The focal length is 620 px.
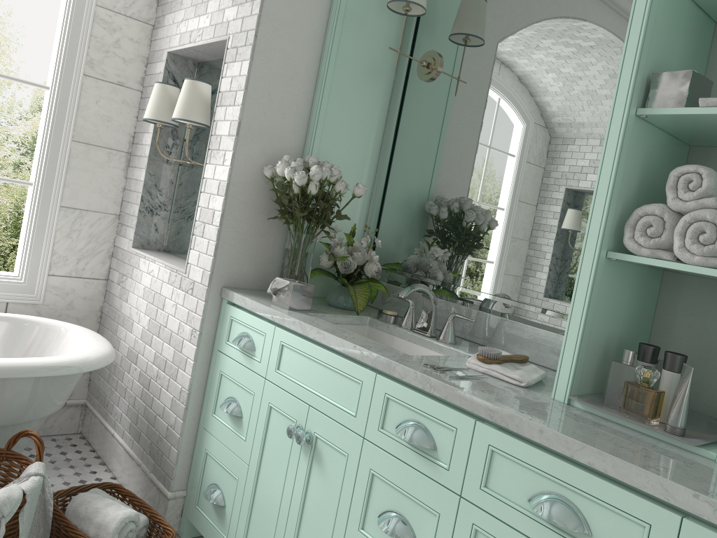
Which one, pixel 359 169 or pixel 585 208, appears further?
pixel 359 169

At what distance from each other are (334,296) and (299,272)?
0.23 m

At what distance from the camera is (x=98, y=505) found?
7.49ft

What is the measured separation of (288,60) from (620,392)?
4.49m

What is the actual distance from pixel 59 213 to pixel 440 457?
2.62m

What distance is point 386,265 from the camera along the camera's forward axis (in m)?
3.03

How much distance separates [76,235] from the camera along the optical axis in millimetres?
3485

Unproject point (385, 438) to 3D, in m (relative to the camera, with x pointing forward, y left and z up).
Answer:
(1.90, -0.08, -0.60)

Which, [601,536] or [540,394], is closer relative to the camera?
[601,536]

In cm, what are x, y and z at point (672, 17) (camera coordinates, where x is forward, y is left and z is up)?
(183, -93, 66)

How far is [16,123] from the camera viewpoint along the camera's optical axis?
25.3ft

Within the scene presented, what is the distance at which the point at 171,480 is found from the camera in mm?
2745

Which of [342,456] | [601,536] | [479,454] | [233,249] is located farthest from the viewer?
[233,249]

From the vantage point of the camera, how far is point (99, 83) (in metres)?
3.44

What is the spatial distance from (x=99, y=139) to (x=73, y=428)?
169cm

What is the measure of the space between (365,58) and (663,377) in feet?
6.51

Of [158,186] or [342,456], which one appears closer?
[342,456]

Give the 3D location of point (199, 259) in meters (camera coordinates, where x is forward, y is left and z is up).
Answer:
(2.80, 0.72, -0.08)

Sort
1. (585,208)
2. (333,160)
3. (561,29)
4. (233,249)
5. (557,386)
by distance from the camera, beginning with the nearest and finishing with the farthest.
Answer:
1. (557,386)
2. (585,208)
3. (561,29)
4. (233,249)
5. (333,160)

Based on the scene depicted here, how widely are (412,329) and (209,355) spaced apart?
919mm

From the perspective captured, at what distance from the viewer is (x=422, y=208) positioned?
114 inches

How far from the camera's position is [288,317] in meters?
2.35

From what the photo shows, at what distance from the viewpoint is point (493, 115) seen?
2.65m
